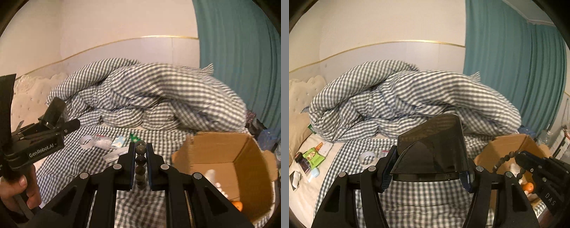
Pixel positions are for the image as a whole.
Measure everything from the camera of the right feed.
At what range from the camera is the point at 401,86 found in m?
0.43

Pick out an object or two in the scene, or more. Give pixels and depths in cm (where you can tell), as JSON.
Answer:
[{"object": "checked sheet", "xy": [422, 198], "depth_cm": 29.2}, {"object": "bunched gingham duvet", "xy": [412, 101], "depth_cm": 46.5}, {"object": "pillow", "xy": [298, 130]}, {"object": "teal curtain", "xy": [515, 58]}, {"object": "small pale-blue bottle", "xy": [313, 174]}, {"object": "open cardboard box", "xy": [496, 149]}]

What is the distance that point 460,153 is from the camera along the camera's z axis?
0.202 ft

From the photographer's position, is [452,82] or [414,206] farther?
[452,82]

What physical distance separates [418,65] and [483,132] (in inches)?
42.04

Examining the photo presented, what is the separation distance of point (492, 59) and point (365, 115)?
1.75 m

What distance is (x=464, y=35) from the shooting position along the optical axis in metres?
0.98

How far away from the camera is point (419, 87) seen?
1.423 ft

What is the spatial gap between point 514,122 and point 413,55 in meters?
1.19

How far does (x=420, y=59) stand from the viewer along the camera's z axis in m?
1.13

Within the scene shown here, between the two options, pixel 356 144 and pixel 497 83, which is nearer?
pixel 356 144

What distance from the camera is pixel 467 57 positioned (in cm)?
118.1

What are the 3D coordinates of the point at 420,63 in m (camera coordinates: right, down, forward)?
(-0.062, -0.670, 1.158)

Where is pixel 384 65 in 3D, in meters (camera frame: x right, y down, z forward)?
(-0.209, -0.275, 0.469)

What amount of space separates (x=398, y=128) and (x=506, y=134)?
1.675 feet

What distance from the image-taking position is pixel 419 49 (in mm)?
1062

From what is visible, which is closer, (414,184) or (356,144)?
(414,184)

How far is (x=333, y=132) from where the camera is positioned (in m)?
0.41
